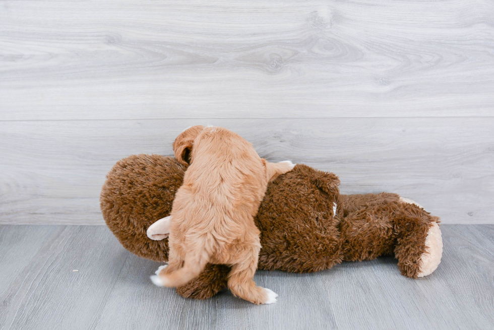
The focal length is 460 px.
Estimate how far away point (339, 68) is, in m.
0.857
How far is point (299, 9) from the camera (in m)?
0.826
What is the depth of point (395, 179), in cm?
93.1
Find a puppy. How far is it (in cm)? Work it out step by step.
Location: (218, 210)
Edge pixels: (221, 127), (230, 289)
Size in pixels = sqrt((230 - 221)^2 + (289 - 127)^2) = 162 px
Physical size ≈ 24.6 cm
Distance from the camera = focal length * physical size / size in pixels = 460 * 24.6 / 162 = 69.9 cm
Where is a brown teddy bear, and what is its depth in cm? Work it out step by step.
Location: (279, 219)
Edge pixels: (100, 204), (440, 240)
Size in pixels = sqrt((440 - 100)^2 + (240 - 204)^2) = 342 px
Physical size ≈ 58.2 cm
Distance from the camera = focal length * physical size / size in pixels = 460 * 58.2 / 342 = 78.3 cm
